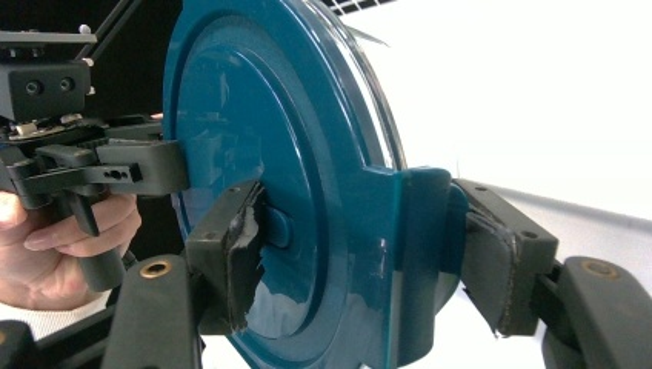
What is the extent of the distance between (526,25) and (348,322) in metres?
0.50

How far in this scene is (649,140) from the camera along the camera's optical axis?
283mm

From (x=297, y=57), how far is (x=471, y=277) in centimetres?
6.6

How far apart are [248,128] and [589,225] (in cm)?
30.9

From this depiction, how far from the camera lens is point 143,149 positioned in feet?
0.49

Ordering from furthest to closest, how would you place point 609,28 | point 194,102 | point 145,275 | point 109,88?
point 109,88 > point 609,28 > point 194,102 > point 145,275

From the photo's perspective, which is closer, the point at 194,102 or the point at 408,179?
the point at 408,179

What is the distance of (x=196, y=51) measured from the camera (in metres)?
0.13

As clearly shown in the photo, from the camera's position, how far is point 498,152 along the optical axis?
36.7 centimetres

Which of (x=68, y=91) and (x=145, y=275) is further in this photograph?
(x=68, y=91)

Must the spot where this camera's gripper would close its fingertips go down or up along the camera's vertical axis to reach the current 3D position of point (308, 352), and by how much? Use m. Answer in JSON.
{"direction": "down", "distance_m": 0.045}

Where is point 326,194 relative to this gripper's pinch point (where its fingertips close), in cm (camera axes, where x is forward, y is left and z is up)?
(-3.4, 0.9, 0.4)

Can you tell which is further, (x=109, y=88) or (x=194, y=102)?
(x=109, y=88)

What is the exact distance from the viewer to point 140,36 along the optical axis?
3.148ft

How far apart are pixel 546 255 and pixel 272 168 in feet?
0.22

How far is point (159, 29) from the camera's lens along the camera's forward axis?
98.0 centimetres

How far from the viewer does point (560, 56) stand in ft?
1.24

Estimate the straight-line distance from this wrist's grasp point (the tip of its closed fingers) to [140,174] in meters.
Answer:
0.10

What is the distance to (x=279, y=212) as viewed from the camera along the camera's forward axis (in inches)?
3.59

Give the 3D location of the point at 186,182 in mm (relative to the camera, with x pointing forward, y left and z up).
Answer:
(175, 73, 1)

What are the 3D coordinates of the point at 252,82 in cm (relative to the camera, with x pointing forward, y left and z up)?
(9.3, 2.0, 2.8)

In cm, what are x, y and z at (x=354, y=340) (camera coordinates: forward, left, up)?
(8.1, -0.7, -3.8)

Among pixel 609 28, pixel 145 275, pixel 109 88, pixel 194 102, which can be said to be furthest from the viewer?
pixel 109 88

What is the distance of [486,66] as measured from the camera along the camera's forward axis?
17.34 inches

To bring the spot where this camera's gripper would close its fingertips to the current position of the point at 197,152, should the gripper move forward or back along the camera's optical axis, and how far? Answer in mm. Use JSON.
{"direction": "forward", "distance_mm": 43}

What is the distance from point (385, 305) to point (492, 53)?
47.6 cm

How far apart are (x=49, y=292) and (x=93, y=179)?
0.15 meters
